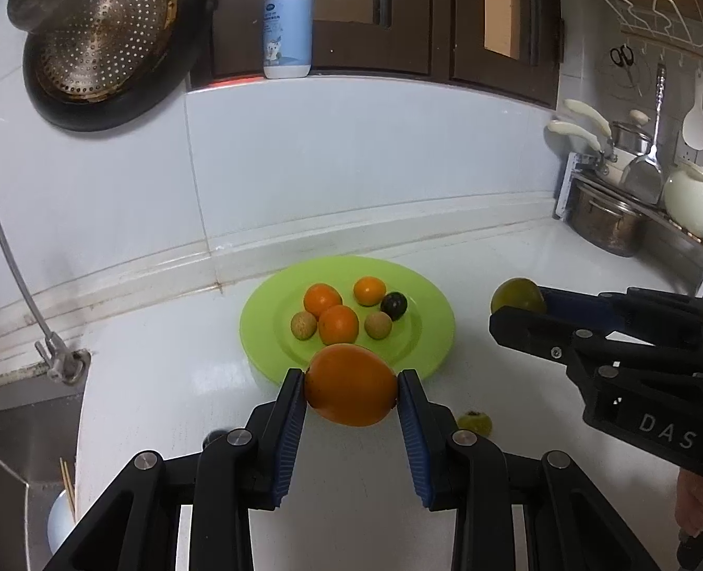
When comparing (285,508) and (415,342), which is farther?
(415,342)

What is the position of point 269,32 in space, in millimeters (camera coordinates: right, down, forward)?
(-96, -296, 280)

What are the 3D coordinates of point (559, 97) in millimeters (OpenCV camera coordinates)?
(501, -459, 556)

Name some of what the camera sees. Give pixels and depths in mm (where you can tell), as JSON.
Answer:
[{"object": "black pan", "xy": [94, 36]}, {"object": "orange", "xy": [351, 392], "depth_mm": 103}, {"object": "small green fruit", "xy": [476, 423]}]

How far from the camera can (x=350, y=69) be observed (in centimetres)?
39.0

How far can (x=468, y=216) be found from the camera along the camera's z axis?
0.525 meters

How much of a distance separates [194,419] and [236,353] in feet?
0.276

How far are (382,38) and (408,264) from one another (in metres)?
0.350

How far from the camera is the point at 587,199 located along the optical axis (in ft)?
1.718

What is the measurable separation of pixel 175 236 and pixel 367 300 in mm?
248

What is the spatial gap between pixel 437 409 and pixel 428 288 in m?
0.282

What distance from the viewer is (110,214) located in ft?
0.973

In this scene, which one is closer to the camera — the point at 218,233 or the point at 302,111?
the point at 302,111

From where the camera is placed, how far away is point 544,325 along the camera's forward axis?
0.373ft

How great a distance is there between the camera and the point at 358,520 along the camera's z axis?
17.5 centimetres

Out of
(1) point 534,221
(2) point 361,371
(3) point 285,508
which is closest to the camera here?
(2) point 361,371

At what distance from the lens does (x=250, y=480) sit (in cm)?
6.2

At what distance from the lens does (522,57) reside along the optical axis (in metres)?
0.475
